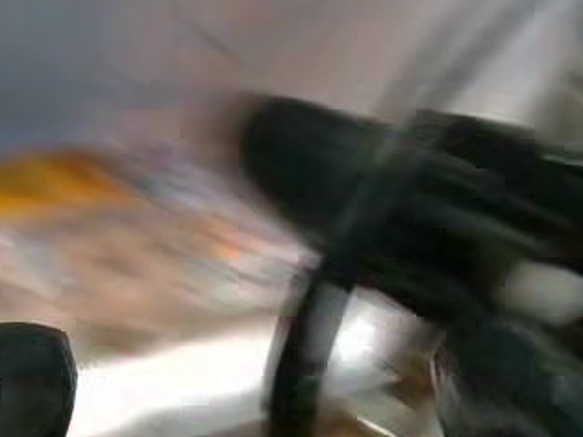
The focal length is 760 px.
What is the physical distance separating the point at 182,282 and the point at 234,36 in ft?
0.50

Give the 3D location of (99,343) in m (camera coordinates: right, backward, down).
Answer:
(-0.074, -0.282, 0.048)

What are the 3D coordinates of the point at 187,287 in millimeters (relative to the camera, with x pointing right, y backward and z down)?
(-44, -317, 30)

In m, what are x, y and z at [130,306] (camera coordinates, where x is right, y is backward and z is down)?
(-0.064, -0.294, 0.035)

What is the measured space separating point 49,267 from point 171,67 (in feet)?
0.63

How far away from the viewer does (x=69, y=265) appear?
0.921ft

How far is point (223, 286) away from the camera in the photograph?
33.1 centimetres

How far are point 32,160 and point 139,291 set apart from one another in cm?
8.6

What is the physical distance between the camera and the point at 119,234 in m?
0.31

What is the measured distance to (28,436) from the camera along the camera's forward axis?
7.5 cm

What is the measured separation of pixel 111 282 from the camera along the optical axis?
0.29 metres

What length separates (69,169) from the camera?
1.105 feet

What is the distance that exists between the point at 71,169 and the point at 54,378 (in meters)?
0.26

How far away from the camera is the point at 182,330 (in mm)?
307

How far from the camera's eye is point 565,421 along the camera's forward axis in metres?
0.07

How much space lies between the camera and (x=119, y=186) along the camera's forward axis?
0.34 m
